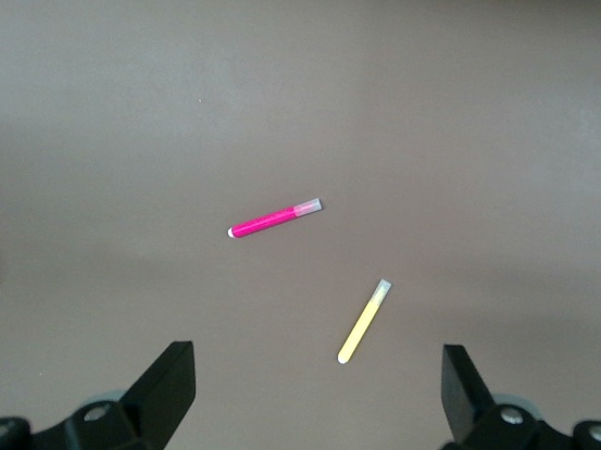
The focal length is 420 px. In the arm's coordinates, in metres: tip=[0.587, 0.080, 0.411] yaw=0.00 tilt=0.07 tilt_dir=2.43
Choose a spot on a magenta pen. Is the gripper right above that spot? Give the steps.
Magenta pen: at (310, 207)
Spot straight below the gripper: (355, 222)
Error right in the picture ≈ -0.061 m
Error up in the picture ≈ 0.022 m
Picture right, in the arm's axes = (cos(yaw), sin(yaw)) = (cos(0.00), sin(0.00)) = (1.000, 0.000)
Picture up, in the arm's axes = (-sin(yaw), cos(yaw)) = (0.000, 1.000)
Move = error right × picture right + error up × picture up = -0.061 × (1.000, 0.000) + 0.022 × (0.000, 1.000) = (-0.061, 0.022) m
Target = tip + move = (0.587, 0.080) + (-0.061, 0.022) = (0.526, 0.102) m
Length of the move = √((-0.061)² + 0.022²) = 0.065 m
Lined up (within 0.02 m)? 0.065 ≥ 0.02, so no
